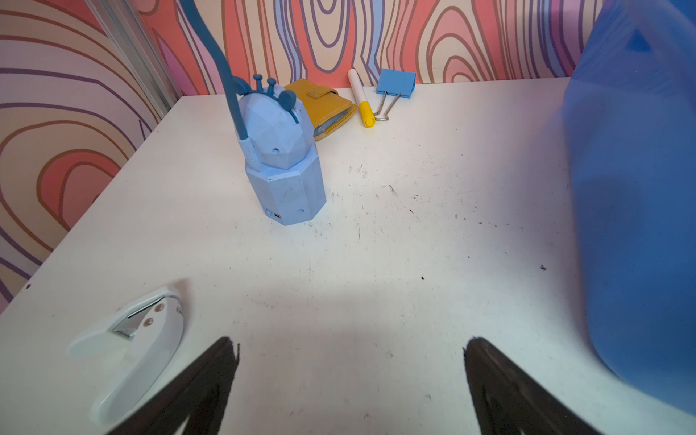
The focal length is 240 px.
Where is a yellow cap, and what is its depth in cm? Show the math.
Pixel: (365, 111)
Endpoints: (362, 101), (371, 127)
Size in pixels = √((371 - 362)² + (127 - 101)²) = 28 px
Actual size ≈ 3.5 cm
Distance = focal length × actual size / size in pixels = 240 × 3.5 / 28 = 30.0 cm
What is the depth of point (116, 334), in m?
0.15
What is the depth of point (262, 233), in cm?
21.7
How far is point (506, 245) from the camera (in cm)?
19.7
